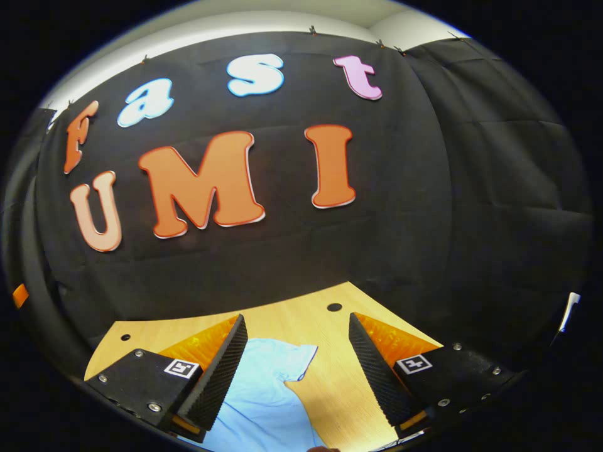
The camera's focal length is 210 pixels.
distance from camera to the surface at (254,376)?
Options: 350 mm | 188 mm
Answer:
350 mm
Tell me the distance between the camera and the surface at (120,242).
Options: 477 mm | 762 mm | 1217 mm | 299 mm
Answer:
477 mm
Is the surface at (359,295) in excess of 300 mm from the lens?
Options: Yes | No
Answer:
Yes
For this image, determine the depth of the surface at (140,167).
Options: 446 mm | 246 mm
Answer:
446 mm
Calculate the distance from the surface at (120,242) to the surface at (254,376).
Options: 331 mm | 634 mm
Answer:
634 mm
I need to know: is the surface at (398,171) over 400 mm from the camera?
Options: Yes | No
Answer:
Yes
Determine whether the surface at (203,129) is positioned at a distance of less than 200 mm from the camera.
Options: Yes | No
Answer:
No
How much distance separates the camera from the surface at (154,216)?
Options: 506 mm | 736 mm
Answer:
506 mm
